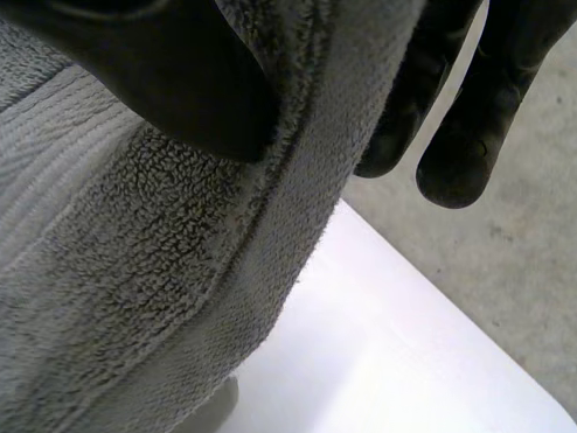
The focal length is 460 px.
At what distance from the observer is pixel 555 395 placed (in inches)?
21.78

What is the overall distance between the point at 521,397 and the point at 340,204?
314 mm

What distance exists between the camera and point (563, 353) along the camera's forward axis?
1.778 ft

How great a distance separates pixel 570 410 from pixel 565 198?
264 mm

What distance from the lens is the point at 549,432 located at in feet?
1.576

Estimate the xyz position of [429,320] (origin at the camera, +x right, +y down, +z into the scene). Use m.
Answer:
(0.162, 0.119, 0.522)

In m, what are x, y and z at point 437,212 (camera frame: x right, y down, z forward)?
(0.191, -0.005, 0.582)

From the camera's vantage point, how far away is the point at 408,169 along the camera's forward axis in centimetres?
59.1

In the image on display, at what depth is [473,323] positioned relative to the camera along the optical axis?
57.5cm

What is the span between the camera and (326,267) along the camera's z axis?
49.6 centimetres

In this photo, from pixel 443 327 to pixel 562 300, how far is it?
0.492 ft

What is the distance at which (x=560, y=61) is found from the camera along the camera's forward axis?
486 mm

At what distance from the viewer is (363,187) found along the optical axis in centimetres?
62.2

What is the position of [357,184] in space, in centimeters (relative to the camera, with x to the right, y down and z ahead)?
(9.5, -4.3, 62.5)

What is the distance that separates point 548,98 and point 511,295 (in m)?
0.239

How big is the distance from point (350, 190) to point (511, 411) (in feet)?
1.064

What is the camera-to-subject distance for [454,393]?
0.434 metres

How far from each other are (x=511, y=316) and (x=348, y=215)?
240 mm
